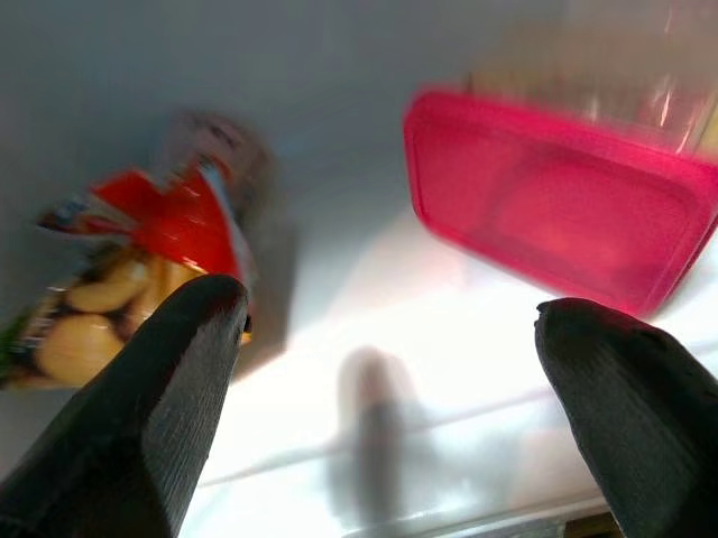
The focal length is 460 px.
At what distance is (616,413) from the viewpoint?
2.90 inches

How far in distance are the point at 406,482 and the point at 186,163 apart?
0.537ft

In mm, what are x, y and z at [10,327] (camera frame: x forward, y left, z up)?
(149, 115, -22)

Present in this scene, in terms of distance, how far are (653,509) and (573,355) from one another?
0.088 feet

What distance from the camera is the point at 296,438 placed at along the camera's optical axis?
0.153m

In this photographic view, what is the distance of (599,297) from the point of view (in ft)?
0.522

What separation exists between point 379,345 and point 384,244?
0.048m

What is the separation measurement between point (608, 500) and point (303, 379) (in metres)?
0.107

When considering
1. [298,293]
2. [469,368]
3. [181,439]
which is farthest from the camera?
[298,293]

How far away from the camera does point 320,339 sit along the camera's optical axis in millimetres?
175

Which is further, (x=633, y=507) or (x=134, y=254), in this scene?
(x=134, y=254)

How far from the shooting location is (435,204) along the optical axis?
19.0 cm

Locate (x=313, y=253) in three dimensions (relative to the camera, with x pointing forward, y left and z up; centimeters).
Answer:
(20.4, 2.0, 0.4)

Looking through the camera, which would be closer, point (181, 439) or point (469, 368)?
point (181, 439)

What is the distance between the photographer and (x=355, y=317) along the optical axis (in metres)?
0.177

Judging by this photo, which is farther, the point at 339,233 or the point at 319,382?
the point at 339,233

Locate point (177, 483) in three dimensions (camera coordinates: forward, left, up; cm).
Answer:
(6.9, 2.8, -3.4)

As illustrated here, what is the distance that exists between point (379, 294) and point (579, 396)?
0.102 metres

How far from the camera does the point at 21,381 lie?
5.69 inches

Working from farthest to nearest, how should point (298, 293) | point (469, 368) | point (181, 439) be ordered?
point (298, 293) > point (469, 368) > point (181, 439)

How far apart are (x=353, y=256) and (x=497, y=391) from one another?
82mm

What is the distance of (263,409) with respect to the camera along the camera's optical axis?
16.2 centimetres

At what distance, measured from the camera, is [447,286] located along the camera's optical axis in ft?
0.574
